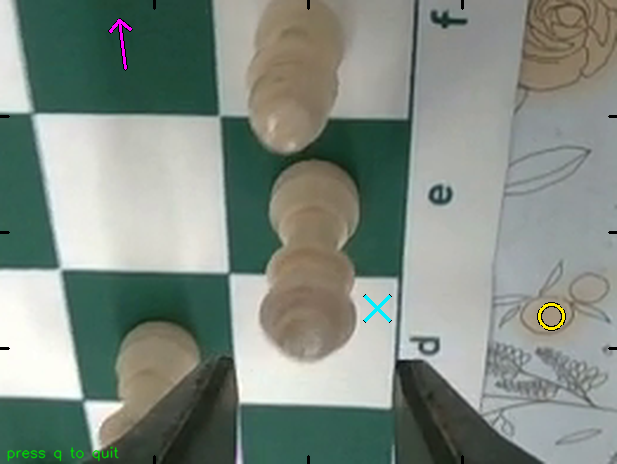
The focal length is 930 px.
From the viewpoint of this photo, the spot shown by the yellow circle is 207 mm away.
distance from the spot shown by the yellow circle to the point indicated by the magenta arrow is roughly 112 mm
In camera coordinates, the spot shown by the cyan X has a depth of 206 mm.
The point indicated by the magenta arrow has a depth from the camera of 175 mm.
